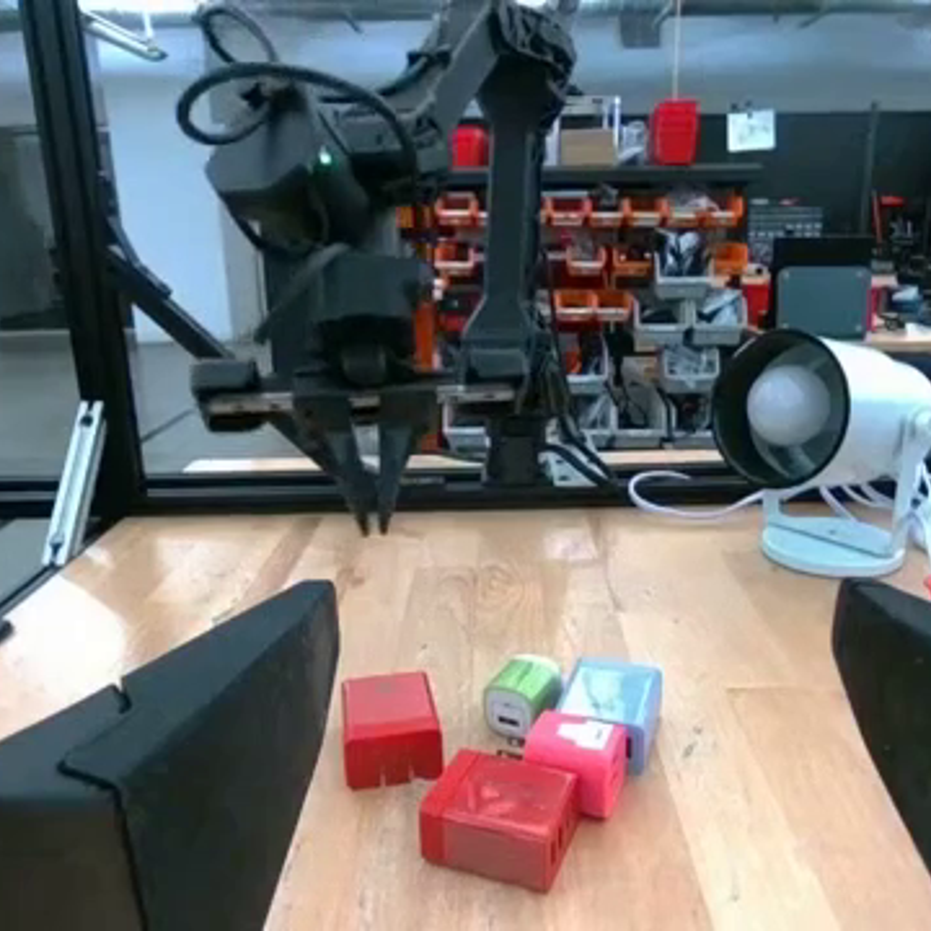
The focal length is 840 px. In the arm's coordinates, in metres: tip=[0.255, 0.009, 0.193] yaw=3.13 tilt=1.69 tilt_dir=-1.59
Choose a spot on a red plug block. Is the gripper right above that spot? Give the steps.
Red plug block: at (391, 727)
Where the gripper would land: below the picture
Error right in the picture ≈ -0.067 m
Error up in the picture ≈ 0.241 m
Picture right, in the arm's axes = (cos(yaw), sin(yaw)) = (cos(3.13), sin(3.13)) = (-1.000, 0.012)
Picture up, in the arm's axes = (-sin(yaw), cos(yaw)) = (-0.012, -1.000)
Move = error right × picture right + error up × picture up = -0.067 × (-1.000, 0.012) + 0.241 × (-0.012, -1.000) = (0.064, -0.242) m
New position = tip + move = (0.255, 0.009) + (0.064, -0.242) = (0.319, -0.233) m
Length of the move = √(0.064² + (-0.242)²) = 0.250 m
Lined up (within 0.02 m)? 0.250 ≥ 0.02, so no
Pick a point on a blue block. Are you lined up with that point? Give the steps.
Blue block: at (611, 694)
Where the gripper would land: below the picture
Error right in the picture ≈ 0.037 m
Error up in the picture ≈ 0.264 m
Picture right, in the arm's axes = (cos(yaw), sin(yaw)) = (cos(3.13), sin(3.13)) = (-1.000, 0.012)
Picture up, in the arm's axes = (-sin(yaw), cos(yaw)) = (-0.012, -1.000)
Move = error right × picture right + error up × picture up = 0.037 × (-1.000, 0.012) + 0.264 × (-0.012, -1.000) = (-0.040, -0.264) m
New position = tip + move = (0.255, 0.009) + (-0.040, -0.264) = (0.215, -0.255) m
Length of the move = √((-0.040)² + (-0.264)²) = 0.267 m
Lined up (within 0.02 m)? 0.267 ≥ 0.02, so no
